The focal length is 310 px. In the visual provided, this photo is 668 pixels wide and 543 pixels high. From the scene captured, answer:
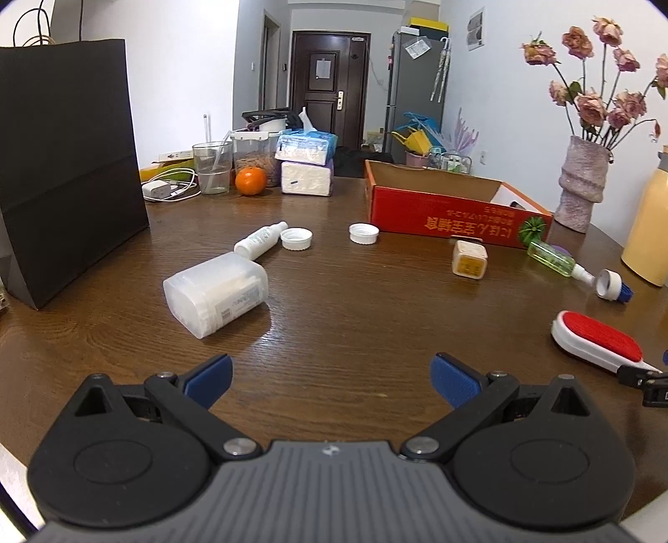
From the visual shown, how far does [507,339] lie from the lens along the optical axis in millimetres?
279

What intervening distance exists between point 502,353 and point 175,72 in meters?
3.255

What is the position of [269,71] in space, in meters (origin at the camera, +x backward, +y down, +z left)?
(-3.436, -2.760, 0.835)

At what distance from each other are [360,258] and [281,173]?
0.358 meters

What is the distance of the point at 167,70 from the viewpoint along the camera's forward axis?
2183 millimetres

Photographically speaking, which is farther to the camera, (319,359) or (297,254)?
(297,254)

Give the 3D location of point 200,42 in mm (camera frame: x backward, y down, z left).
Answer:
(-2054, -2162, 1213)

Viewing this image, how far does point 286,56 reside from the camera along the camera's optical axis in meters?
3.721

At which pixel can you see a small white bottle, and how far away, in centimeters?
(260,242), 37.4 centimeters

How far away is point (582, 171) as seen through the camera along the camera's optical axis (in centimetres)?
55.5

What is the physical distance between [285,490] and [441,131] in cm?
334.6

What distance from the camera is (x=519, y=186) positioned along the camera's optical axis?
138.4 centimetres

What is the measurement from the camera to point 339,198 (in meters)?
0.613

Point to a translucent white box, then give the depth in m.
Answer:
[216,294], 0.255 m

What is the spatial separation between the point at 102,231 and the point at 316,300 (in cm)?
33.0

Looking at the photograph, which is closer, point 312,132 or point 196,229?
point 196,229

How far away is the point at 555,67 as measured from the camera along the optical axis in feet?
1.359

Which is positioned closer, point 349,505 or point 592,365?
point 349,505

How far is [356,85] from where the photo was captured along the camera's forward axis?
4.095 meters
